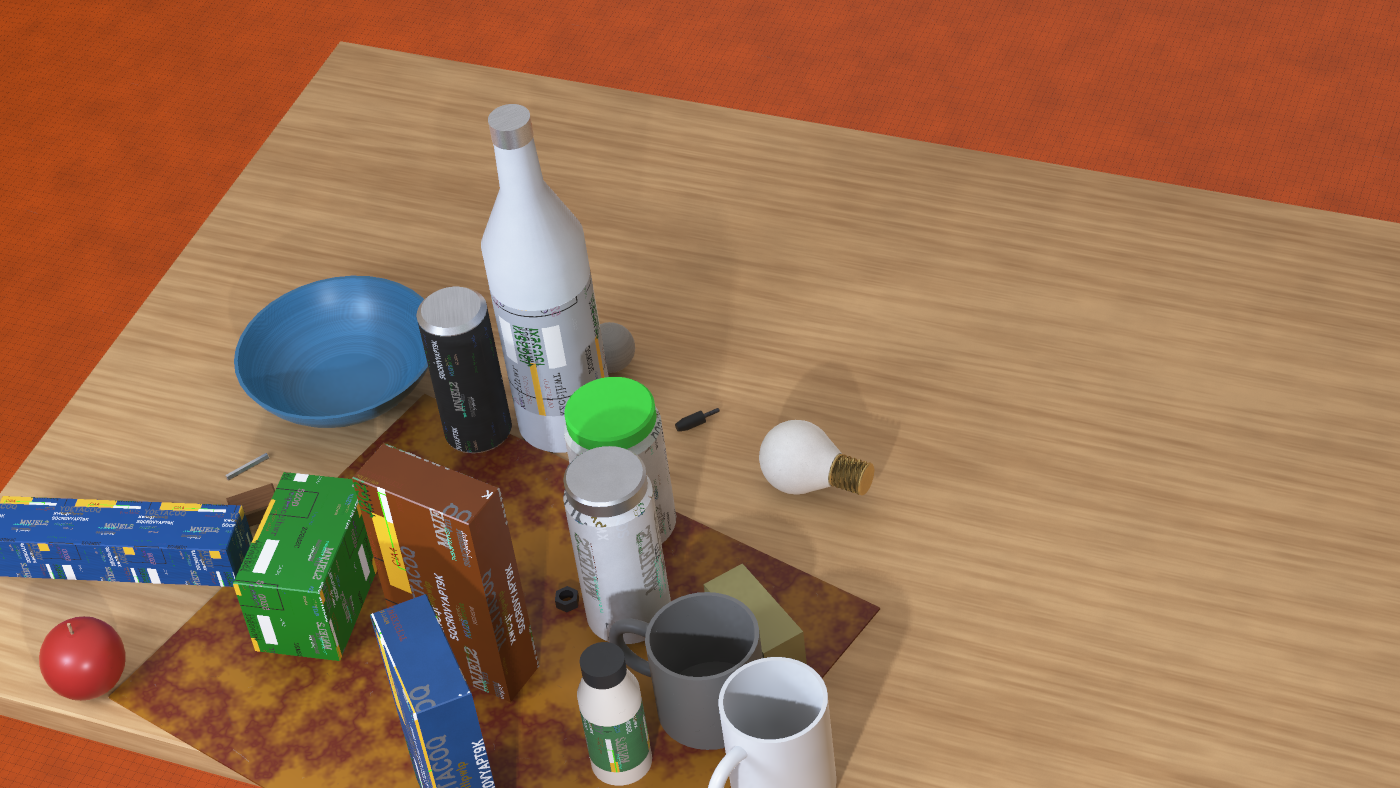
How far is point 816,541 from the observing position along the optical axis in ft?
6.57

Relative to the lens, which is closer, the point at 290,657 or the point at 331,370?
the point at 290,657

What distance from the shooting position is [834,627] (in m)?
1.94

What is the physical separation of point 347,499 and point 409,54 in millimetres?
633

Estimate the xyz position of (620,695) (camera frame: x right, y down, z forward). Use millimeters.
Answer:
(-53, 200, 1802)

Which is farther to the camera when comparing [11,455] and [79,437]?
[11,455]

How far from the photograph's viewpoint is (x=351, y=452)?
6.946 feet

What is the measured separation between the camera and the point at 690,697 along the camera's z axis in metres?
1.83

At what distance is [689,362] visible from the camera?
2.15m

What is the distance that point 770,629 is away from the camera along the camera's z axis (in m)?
1.90

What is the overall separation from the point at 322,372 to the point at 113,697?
342 millimetres

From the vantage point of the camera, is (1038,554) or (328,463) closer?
(1038,554)

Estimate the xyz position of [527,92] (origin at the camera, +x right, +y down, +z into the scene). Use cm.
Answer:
(-15.4, -26.9, 241.7)

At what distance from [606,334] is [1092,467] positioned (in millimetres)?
393

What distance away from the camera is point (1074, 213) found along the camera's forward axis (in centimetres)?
223.1

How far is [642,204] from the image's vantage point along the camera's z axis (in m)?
2.29

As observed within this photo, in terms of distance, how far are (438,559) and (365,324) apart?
0.40 meters
